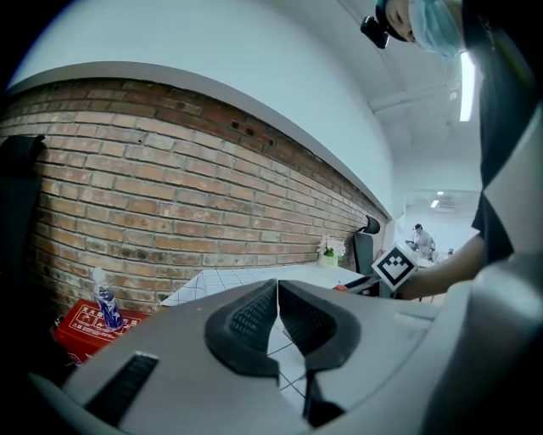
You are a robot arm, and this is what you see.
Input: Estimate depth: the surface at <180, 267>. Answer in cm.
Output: 41.5
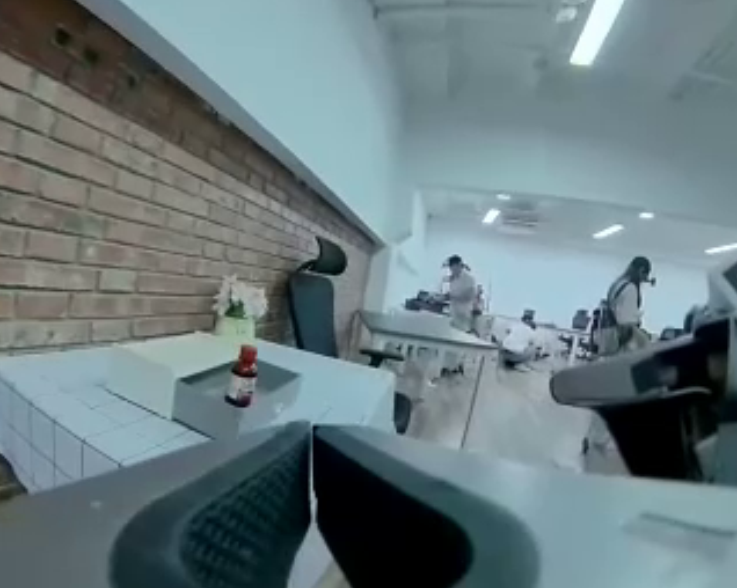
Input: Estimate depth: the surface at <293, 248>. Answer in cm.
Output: 166.6
